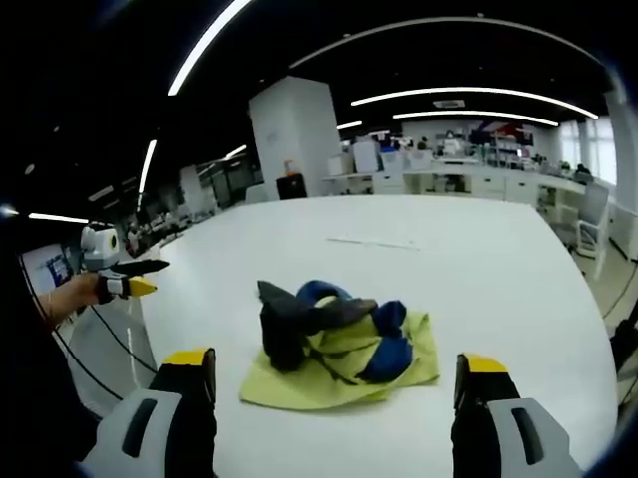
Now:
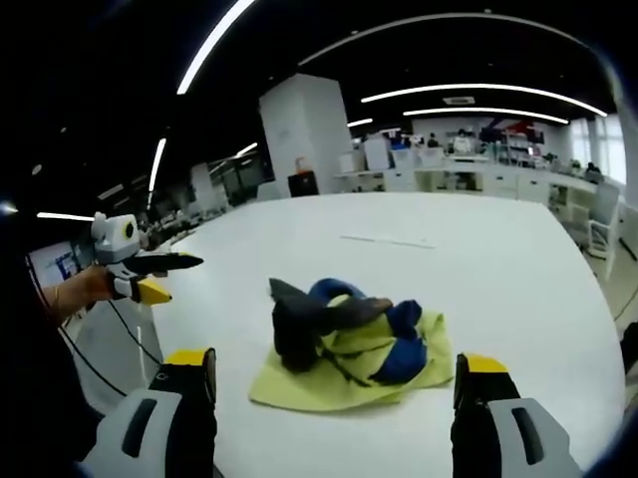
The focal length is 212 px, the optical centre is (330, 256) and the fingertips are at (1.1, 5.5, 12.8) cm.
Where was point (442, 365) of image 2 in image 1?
[427, 364]
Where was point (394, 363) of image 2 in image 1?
[379, 362]
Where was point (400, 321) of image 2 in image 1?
[384, 321]
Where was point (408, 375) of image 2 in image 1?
[393, 374]
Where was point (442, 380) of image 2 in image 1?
[427, 378]
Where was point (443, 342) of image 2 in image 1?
[428, 340]
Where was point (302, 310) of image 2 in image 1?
[289, 311]
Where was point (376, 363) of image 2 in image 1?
[362, 362]
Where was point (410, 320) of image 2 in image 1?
[394, 320]
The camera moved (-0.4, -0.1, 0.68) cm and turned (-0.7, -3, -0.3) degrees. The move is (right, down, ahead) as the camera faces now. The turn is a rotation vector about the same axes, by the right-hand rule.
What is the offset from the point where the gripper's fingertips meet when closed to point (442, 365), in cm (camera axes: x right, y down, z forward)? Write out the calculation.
Match in image 1: (427, 364)
Lens distortion: too large to triangulate
Estimated depth: about 19.5 cm
Right of the camera: about 12.8 cm
Down from the camera: about 12.5 cm
From the fingertips = (right, down, depth) - fingertips = (12.8, 12.5, 19.5) - (1.1, 5.5, 12.8) = (11.7, 7.0, 6.7) cm
Would closing now pinch that exact spot? no
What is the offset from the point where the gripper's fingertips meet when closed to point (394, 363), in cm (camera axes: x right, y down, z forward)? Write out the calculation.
Match in image 1: (379, 362)
Lens distortion: too large to triangulate
Estimated depth: about 19.0 cm
Right of the camera: about 6.5 cm
Down from the camera: about 11.0 cm
From the fingertips = (right, down, depth) - fingertips = (6.5, 11.0, 19.0) - (1.1, 5.5, 12.8) = (5.4, 5.5, 6.2) cm
Would closing now pinch that exact spot? no
